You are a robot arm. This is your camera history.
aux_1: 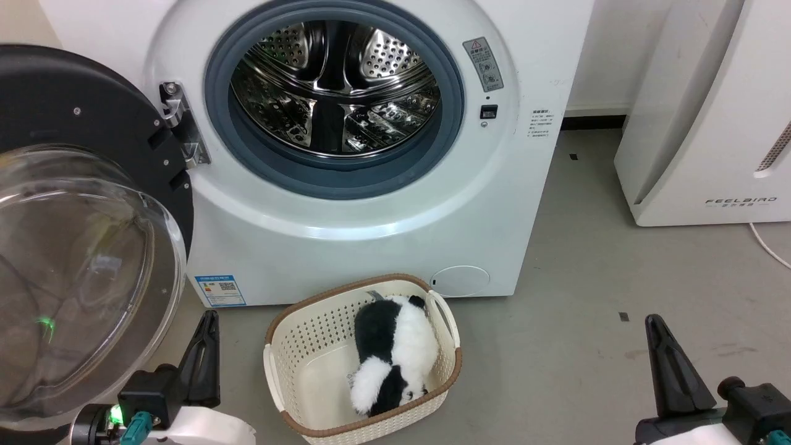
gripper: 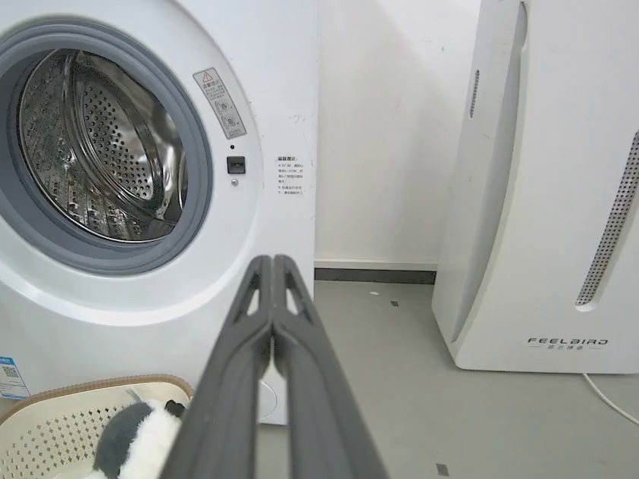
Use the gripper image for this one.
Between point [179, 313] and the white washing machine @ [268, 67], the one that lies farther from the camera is point [179, 313].
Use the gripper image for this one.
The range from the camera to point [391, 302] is 40in.
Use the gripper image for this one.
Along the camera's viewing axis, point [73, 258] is 20in out.
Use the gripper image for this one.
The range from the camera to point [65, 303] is 21in.
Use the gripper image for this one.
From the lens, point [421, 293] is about 42in away.
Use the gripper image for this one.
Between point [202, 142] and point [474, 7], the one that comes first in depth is point [202, 142].
